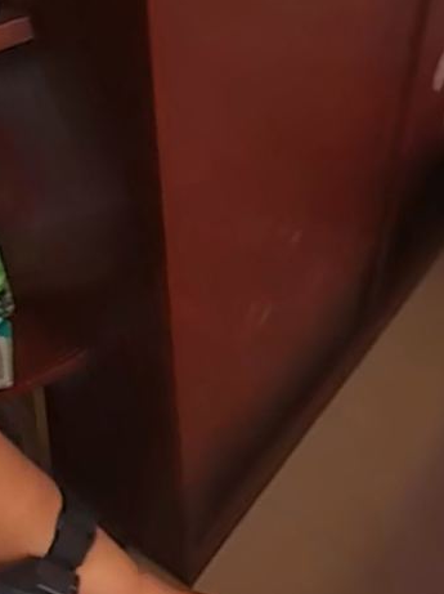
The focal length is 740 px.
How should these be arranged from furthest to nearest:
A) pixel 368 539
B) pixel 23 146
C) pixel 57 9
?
pixel 368 539 → pixel 23 146 → pixel 57 9

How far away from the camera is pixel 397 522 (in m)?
1.97

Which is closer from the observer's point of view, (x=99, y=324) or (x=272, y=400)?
(x=99, y=324)

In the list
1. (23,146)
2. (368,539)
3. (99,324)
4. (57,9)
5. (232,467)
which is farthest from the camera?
(368,539)

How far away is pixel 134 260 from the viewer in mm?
1079

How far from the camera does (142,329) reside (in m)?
1.10

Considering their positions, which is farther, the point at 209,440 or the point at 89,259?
the point at 209,440

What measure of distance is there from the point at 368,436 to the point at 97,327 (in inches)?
46.43

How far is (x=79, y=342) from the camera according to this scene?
109.9 cm

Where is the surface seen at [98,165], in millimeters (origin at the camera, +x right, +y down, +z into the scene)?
(-170, -181, 1010)

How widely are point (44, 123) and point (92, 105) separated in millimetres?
71

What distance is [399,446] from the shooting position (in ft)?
6.67

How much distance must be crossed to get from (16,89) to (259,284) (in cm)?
44.8

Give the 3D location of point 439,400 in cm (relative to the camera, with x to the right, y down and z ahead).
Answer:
(57.2, 27.2, 201.2)

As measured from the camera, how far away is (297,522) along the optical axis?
2040 millimetres

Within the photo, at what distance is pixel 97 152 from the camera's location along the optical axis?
99.6cm

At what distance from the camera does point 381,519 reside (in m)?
2.00

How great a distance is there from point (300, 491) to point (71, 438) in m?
1.05

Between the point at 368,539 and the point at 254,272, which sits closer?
the point at 254,272

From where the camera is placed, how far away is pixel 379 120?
125.7 cm

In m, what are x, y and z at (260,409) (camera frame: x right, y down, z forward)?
(0.065, 0.191, 1.278)

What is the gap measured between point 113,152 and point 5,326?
0.29 metres

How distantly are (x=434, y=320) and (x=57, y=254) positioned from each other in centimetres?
124.3
